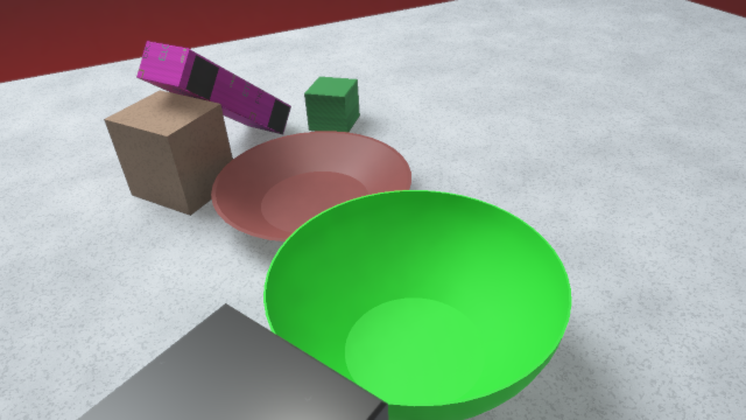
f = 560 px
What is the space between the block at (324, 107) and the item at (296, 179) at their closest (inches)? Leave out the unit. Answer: 1.4
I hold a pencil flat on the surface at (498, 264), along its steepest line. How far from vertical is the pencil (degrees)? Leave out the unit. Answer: 33
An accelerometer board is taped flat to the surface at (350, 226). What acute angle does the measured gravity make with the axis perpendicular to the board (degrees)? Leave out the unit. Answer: 70
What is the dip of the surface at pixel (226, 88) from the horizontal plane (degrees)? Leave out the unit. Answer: 90
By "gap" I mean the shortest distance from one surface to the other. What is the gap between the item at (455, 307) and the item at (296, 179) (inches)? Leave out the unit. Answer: 1.0
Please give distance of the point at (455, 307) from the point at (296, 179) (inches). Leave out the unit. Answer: 7.2
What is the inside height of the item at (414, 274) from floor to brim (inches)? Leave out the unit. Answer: 2.1
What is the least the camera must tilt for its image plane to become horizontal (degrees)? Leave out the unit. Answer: 54
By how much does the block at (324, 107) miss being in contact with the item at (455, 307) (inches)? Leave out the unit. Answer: 7.3
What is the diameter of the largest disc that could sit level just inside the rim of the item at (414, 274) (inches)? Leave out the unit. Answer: 5.5
